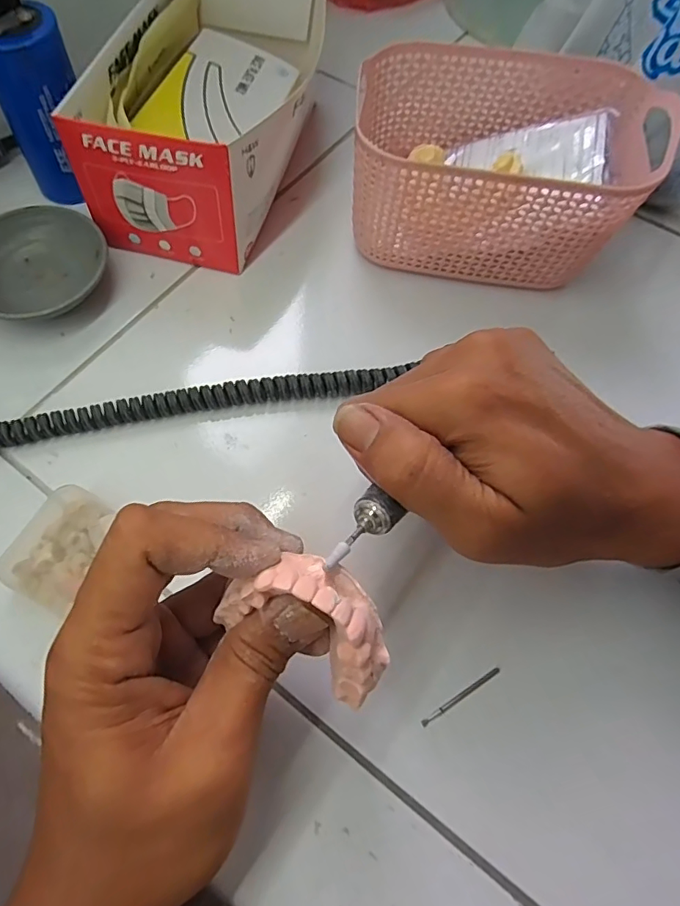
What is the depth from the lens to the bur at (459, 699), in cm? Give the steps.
Edges: (421, 725), (499, 668)
Real span across the line of sight ≈ 4.4 cm
Span in pixels = √((499 - 421)² + (725 - 668)²) = 97 px
Focal length ≈ 510 px
Distance from the camera = focal length · real span / span in pixels = 510 · 4.4 / 97 = 23.1 cm
